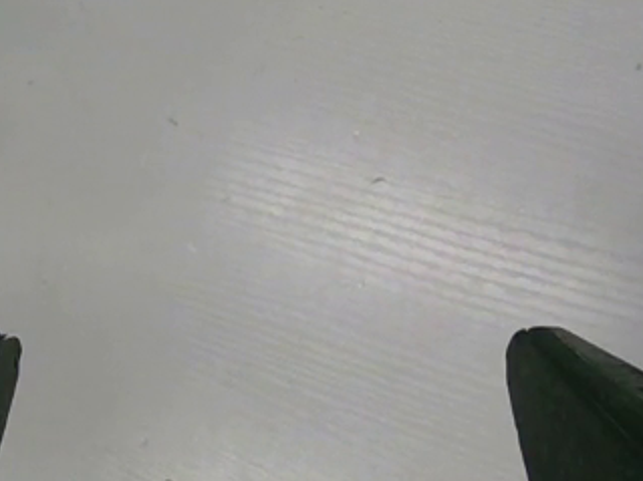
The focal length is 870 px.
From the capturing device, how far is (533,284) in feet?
1.175

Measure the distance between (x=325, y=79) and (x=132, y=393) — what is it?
172mm

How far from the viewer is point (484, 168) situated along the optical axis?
0.372 meters

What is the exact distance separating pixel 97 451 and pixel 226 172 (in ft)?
0.475

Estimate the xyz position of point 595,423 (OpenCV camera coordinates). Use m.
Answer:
(0.035, 0.023, 0.113)

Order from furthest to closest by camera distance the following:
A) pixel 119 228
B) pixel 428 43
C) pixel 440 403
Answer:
pixel 119 228, pixel 428 43, pixel 440 403

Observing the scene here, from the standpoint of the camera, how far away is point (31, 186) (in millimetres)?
441

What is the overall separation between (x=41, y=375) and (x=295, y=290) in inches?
5.40

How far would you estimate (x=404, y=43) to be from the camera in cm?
39.3

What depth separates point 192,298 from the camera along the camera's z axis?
0.403 metres

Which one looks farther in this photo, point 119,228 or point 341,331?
point 119,228

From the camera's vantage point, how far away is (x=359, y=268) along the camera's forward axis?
38.1 cm

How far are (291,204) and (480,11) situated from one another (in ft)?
0.391

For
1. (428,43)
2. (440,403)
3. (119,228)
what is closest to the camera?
(440,403)

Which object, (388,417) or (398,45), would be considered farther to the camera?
(398,45)

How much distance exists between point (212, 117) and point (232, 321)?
9.9 cm

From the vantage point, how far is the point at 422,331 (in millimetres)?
368

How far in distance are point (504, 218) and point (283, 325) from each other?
0.349 ft

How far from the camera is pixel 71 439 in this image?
40.9 centimetres

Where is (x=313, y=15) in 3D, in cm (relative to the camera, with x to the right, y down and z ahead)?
(-0.4, -10.6, 40.9)

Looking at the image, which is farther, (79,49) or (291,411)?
(79,49)

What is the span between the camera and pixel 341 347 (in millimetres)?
378

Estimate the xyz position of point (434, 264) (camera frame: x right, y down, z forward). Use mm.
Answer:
(47, 10, 372)
